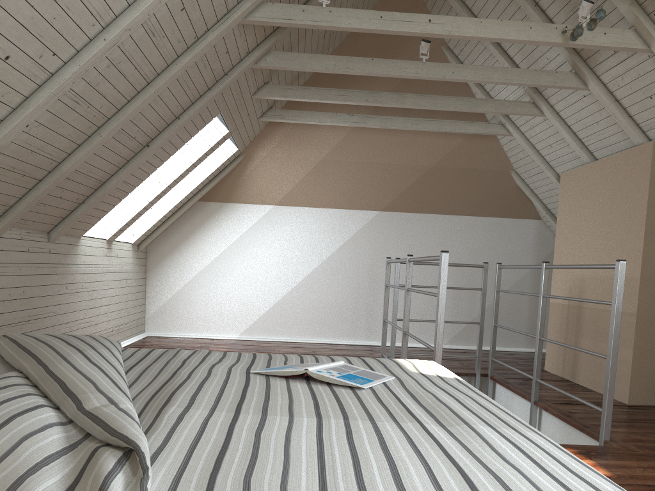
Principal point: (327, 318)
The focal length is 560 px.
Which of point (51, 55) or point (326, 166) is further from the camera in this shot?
point (326, 166)

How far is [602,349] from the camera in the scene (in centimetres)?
365

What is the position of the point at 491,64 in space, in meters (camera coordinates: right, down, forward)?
(1.20, -1.85, 4.10)

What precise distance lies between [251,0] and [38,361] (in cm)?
212

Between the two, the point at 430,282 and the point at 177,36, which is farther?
the point at 430,282

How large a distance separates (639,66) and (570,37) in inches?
24.8

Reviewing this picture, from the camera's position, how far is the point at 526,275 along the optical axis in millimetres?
5516

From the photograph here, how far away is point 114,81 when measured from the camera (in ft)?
7.74

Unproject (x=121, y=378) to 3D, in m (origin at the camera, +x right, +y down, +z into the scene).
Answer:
(-0.41, 0.12, 1.12)

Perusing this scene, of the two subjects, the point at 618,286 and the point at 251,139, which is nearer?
the point at 618,286

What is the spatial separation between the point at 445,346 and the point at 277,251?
1881mm

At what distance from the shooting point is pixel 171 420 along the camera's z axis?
0.87 m

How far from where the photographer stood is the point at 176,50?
8.30ft

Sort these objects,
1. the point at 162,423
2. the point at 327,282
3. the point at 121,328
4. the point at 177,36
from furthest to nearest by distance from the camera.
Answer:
the point at 327,282, the point at 121,328, the point at 177,36, the point at 162,423

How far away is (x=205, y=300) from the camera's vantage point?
17.6 feet

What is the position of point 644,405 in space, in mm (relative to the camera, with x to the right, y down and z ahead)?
(1893, 516, 3360)

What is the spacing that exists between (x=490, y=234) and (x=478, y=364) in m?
1.80

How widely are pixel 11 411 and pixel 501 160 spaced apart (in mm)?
4961

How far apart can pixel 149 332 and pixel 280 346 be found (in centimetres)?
131

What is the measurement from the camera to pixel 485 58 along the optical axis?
410 cm

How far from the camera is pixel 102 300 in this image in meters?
4.15

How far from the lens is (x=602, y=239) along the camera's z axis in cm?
372

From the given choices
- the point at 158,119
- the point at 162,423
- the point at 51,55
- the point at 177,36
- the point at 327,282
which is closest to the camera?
the point at 162,423
